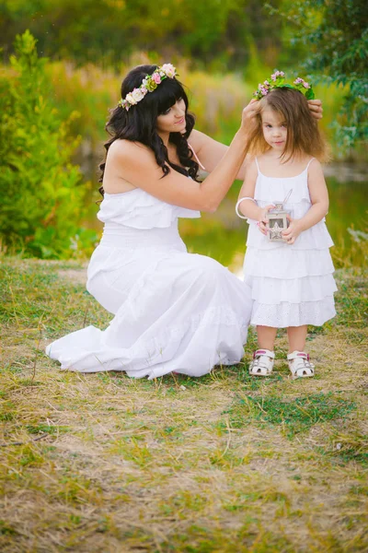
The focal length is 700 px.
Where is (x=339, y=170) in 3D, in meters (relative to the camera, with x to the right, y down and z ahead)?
(2.52, -1.72, 11.35)

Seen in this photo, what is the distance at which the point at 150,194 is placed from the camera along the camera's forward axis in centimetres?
318

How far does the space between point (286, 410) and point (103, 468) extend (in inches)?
30.7

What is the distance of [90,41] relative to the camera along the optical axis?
2192 cm

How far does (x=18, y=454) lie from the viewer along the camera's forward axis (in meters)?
2.28

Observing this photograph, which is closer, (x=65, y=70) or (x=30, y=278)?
(x=30, y=278)

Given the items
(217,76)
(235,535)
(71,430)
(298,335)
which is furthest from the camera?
(217,76)

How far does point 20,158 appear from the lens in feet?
21.4

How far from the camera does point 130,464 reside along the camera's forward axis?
222cm

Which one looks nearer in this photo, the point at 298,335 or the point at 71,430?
the point at 71,430

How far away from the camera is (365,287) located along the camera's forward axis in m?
4.53

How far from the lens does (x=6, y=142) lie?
650cm

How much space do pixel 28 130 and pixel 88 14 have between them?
1876 cm

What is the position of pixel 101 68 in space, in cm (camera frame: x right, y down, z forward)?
(-187, -472, 1591)

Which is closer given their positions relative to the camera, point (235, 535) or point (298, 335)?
point (235, 535)

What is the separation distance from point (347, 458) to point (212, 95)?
1112 cm

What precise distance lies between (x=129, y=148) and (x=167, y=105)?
0.84 ft

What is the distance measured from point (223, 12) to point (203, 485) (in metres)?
23.4

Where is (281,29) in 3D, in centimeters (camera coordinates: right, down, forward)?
(289, -726, 2062)

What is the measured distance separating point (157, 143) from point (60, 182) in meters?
3.50

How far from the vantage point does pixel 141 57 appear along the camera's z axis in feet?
55.3

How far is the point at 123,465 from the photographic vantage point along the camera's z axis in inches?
86.8

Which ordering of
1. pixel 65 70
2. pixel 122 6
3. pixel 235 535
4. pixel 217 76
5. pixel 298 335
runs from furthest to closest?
pixel 122 6 → pixel 217 76 → pixel 65 70 → pixel 298 335 → pixel 235 535
